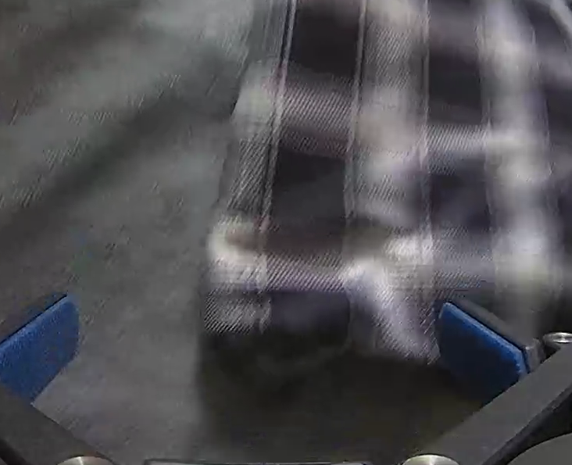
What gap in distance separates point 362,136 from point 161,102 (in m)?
0.079

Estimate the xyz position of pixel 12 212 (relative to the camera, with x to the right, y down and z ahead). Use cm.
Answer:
(-9.3, -0.5, 18.6)

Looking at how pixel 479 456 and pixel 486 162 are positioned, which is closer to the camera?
pixel 479 456

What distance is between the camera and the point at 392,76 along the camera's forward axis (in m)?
0.222

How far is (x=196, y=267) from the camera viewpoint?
209 millimetres

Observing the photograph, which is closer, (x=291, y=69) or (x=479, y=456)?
(x=479, y=456)

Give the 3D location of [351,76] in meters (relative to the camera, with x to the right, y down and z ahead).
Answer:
(0.025, -0.058, 0.216)

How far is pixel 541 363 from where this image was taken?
0.322 ft

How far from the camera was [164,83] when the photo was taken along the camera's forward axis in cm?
22.5

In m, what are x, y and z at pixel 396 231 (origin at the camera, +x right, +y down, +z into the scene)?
(0.039, 0.000, 0.205)

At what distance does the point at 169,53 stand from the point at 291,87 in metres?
0.058

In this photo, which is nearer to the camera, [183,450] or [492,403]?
[492,403]

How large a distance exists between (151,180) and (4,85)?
0.067 metres

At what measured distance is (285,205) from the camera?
0.200 metres

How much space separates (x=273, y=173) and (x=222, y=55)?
0.071 meters

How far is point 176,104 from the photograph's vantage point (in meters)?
0.225

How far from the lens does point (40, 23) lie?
0.681ft

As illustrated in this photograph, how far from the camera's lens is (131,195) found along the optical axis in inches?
8.16

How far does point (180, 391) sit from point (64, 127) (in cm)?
10.3

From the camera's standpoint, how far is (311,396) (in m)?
0.213
